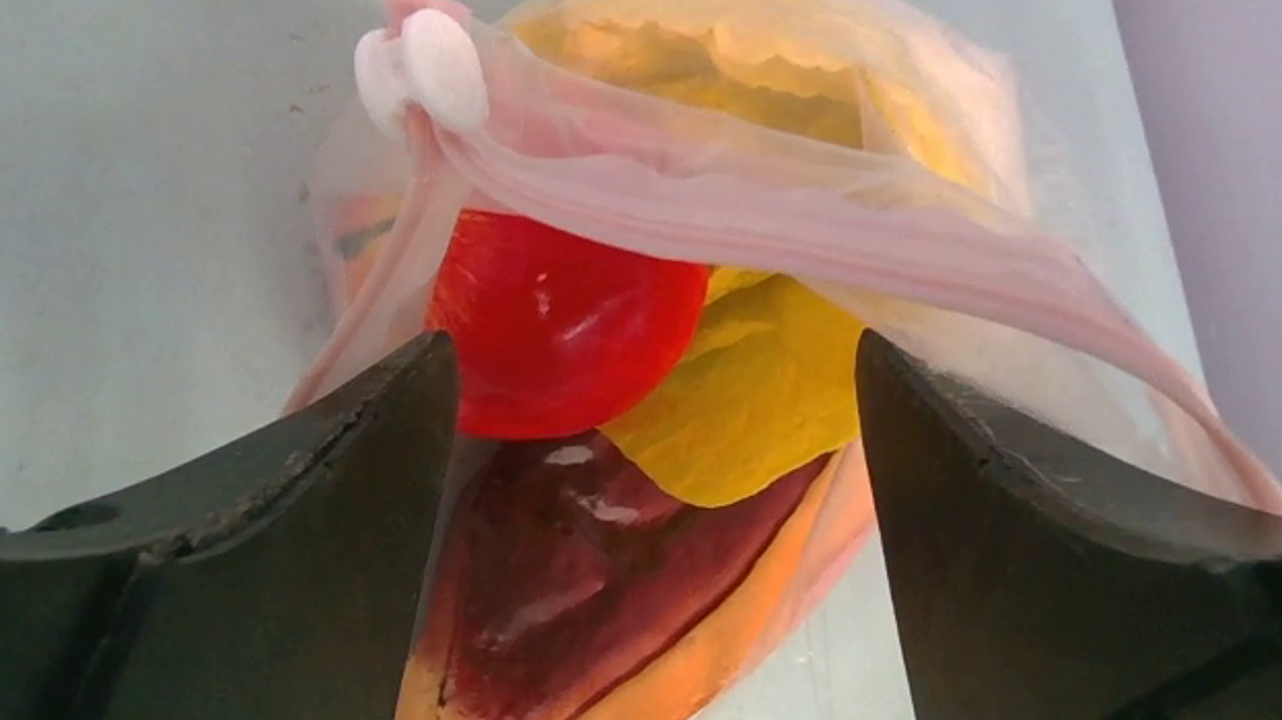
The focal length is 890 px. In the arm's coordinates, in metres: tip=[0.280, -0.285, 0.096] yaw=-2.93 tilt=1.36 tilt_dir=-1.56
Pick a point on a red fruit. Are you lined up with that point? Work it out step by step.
Red fruit: at (560, 326)
Where the gripper would land if lowered vertically: (590, 372)
Error right in the image ≈ -0.009 m
Error up in the image ≈ 0.007 m
Image right, in the arm's axes = (cos(yaw), sin(yaw)) = (cos(-2.93), sin(-2.93)) = (-0.978, -0.210)
Image up, in the arm's axes = (-sin(yaw), cos(yaw)) = (0.210, -0.978)
Move = error right × image right + error up × image up = -0.009 × (-0.978, -0.210) + 0.007 × (0.210, -0.978) = (0.010, -0.005) m
Target = tip + move = (0.280, -0.285) + (0.010, -0.005) = (0.290, -0.290) m
Length of the move = √(0.010² + (-0.005)²) = 0.011 m
Lined up (within 0.02 m)? 0.011 < 0.02, so yes
